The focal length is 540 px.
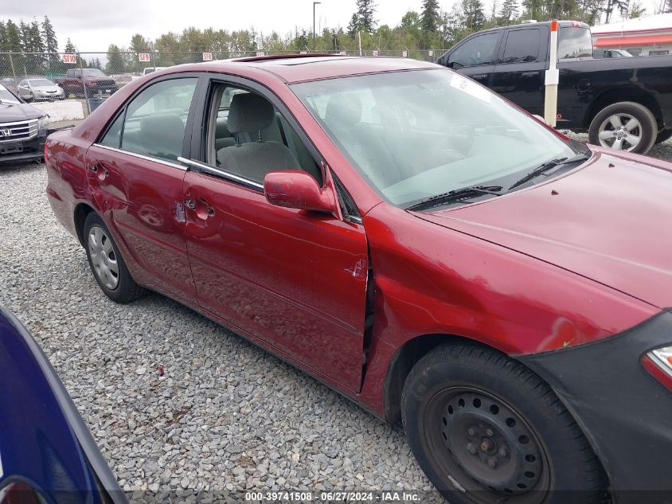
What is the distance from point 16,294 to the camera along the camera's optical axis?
426 centimetres

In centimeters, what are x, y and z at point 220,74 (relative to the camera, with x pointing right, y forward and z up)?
(-61, 284, 94)

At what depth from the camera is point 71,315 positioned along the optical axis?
387 cm

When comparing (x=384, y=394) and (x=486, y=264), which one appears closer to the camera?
(x=486, y=264)

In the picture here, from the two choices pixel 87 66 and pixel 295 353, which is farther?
pixel 87 66

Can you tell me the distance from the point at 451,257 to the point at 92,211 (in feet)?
9.67

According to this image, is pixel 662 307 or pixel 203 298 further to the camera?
pixel 203 298

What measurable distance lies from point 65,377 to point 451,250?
2.46 metres

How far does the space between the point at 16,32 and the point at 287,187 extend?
76.3 meters

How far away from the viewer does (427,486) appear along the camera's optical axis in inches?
86.5

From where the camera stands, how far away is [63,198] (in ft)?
13.3

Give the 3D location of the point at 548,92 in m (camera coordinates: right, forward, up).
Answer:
(2.55, 6.46, 1.91)

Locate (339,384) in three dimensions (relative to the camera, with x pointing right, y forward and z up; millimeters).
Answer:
(16, 2365, -585)

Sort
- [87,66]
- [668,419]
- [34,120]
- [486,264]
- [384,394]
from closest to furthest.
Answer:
[668,419]
[486,264]
[384,394]
[34,120]
[87,66]

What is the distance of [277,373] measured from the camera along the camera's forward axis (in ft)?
9.91

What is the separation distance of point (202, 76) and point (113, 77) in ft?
68.8

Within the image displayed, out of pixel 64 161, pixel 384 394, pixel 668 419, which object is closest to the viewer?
pixel 668 419

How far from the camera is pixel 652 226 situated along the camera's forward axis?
1902 mm

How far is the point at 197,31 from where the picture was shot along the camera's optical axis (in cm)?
5786

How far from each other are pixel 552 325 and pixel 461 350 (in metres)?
0.35

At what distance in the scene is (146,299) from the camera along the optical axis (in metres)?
4.02

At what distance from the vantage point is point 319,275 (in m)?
2.21

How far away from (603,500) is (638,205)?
113 cm
